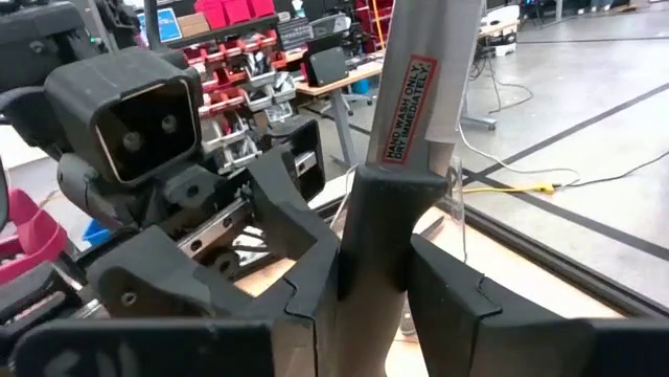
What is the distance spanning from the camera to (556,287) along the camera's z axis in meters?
0.381

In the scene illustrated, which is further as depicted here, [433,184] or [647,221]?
[647,221]

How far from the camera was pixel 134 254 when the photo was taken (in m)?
0.129

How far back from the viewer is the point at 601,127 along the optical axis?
246.8 cm

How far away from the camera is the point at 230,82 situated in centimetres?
211.1

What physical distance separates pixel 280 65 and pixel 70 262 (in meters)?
2.036

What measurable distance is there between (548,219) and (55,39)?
2.033 m

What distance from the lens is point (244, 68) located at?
6.948ft

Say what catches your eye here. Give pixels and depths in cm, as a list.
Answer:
- black-handled knife (419, 85): 7.4 cm

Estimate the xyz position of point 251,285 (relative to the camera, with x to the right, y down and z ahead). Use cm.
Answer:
(-13.0, 14.3, 51.6)

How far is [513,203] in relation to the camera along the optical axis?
1.954m

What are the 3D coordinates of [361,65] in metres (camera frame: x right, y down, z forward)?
(0.177, -0.907, 2.429)

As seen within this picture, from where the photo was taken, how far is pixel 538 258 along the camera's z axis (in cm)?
41.6

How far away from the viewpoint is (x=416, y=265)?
0.088m

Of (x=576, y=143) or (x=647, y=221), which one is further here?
(x=576, y=143)

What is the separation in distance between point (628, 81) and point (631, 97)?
0.452m

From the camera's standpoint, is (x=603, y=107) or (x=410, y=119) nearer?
(x=410, y=119)

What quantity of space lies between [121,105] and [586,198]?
7.317 feet
